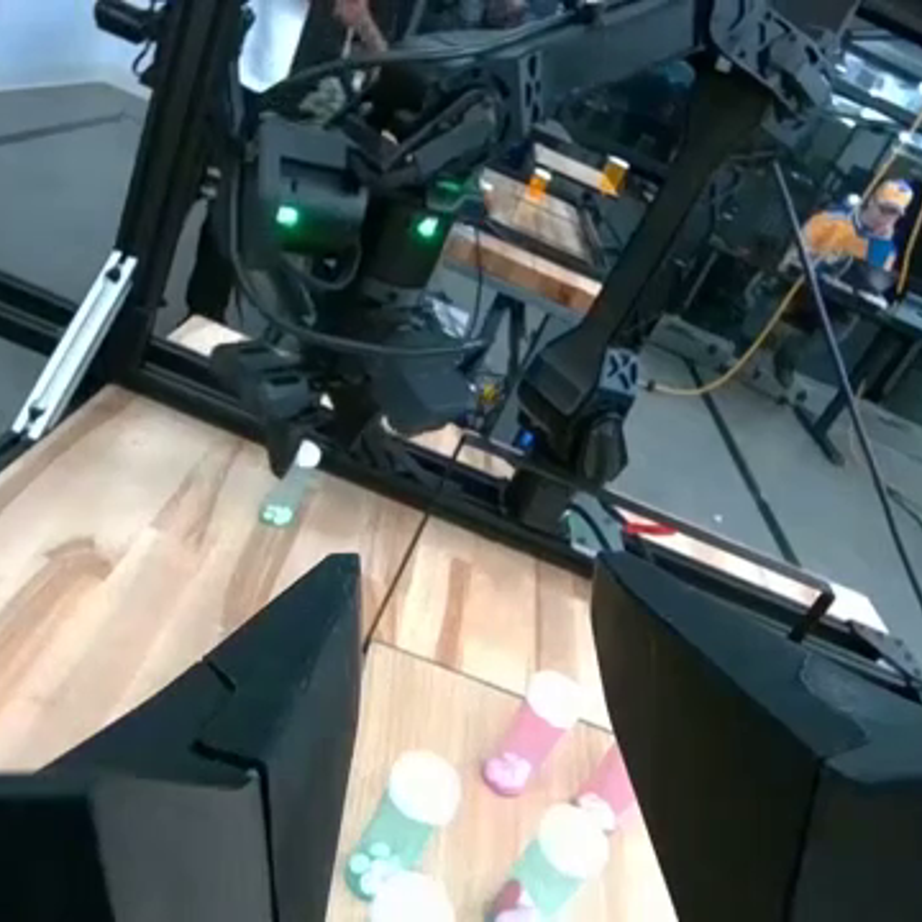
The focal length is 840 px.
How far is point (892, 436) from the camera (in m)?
4.74
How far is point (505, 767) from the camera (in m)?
0.40
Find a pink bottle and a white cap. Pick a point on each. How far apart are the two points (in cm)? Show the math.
Pink bottle: at (551, 708), depth: about 37.5 cm
White cap: at (426, 784), depth: about 30.6 cm
Offset in the image plane: about 5.8 cm
Depth offset = 37.5 - 30.6 = 6.9 cm
Straight-line distance = sqrt(offset in the image plane^2 + depth offset^2) = sqrt(5.8^2 + 6.9^2) = 9.0 cm
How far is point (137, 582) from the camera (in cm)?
48.6
